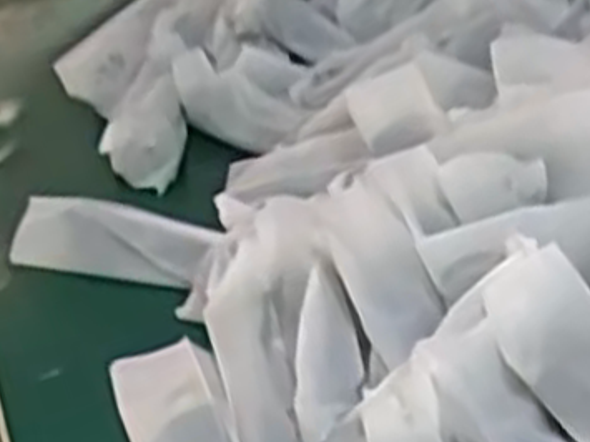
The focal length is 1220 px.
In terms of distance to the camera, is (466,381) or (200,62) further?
(200,62)

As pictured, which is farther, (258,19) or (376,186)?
(258,19)

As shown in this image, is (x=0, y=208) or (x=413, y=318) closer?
(x=413, y=318)

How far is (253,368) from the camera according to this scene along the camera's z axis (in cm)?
58.3

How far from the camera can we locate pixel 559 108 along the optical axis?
0.555 metres

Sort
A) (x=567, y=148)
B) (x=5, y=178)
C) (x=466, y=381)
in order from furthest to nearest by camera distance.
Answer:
(x=5, y=178), (x=567, y=148), (x=466, y=381)

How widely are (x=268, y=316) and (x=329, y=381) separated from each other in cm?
7.0

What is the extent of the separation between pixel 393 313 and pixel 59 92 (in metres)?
0.348

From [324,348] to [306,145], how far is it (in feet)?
0.592

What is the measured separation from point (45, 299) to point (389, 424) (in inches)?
9.75

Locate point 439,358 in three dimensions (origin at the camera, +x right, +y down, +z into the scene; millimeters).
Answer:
(60, 57, 503)

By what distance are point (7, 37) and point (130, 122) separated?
25.8 cm

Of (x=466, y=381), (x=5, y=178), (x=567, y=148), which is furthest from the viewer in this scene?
(x=5, y=178)

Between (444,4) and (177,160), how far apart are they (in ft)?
0.641

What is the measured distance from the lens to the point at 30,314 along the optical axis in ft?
2.200

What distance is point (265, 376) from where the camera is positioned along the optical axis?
58.4 centimetres

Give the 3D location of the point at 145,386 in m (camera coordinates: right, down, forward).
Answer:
(-0.069, 0.077, 0.571)

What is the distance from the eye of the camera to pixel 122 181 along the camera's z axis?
2.392 ft

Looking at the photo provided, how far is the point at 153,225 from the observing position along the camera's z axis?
2.213ft

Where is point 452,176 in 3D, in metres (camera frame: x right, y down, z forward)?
(0.073, -0.020, 0.563)

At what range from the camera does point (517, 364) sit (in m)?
0.501

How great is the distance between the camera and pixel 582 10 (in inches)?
29.45

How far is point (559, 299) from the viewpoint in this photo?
501 mm
